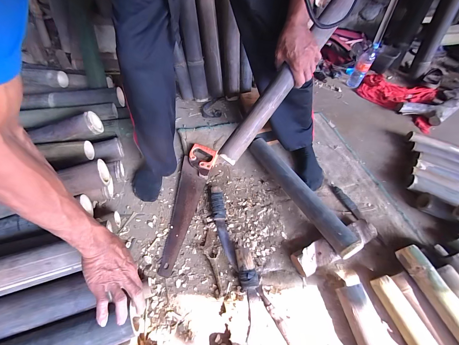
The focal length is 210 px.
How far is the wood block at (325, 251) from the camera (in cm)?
68.9
